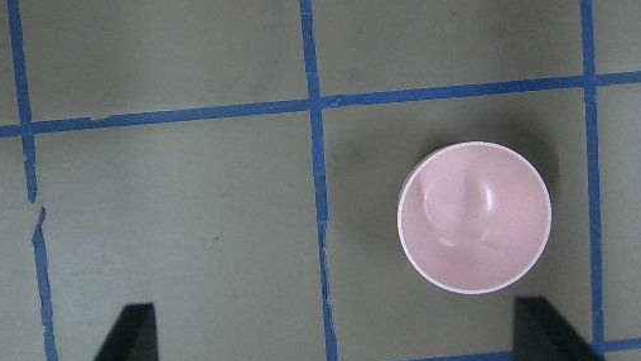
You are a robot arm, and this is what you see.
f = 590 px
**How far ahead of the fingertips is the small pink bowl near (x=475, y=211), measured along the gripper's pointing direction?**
13.4 inches or so.

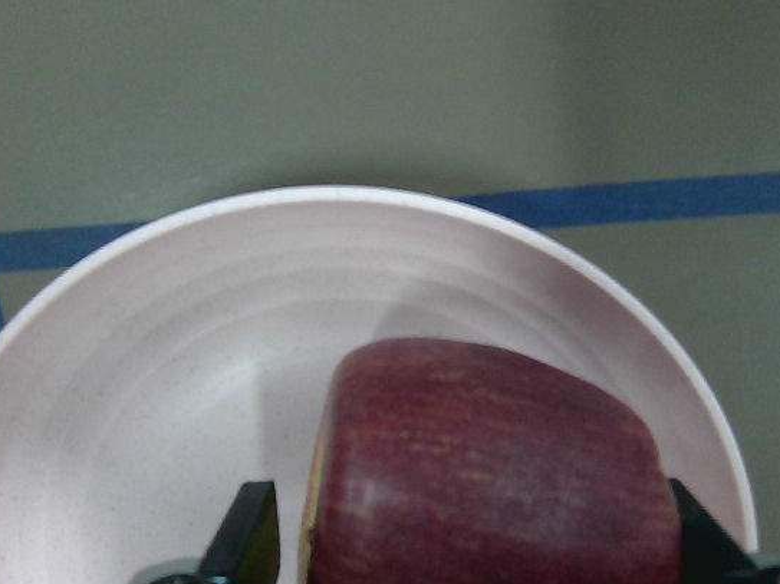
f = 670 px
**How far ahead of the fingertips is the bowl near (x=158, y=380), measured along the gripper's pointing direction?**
0.5 inches or so.

